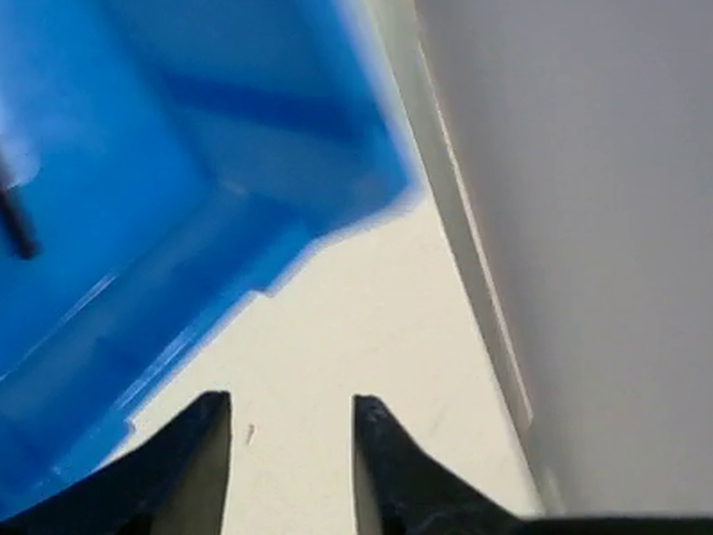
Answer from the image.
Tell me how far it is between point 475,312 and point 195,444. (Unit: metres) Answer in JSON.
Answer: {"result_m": 0.393}
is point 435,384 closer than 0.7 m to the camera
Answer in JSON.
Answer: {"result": true}
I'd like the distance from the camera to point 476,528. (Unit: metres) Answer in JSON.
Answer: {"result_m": 0.077}
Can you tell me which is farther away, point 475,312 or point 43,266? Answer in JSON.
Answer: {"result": "point 475,312"}
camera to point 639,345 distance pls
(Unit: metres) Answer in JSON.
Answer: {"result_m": 0.446}
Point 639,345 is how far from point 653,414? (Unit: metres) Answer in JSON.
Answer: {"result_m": 0.074}
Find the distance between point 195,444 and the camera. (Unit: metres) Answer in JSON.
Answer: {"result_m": 0.106}
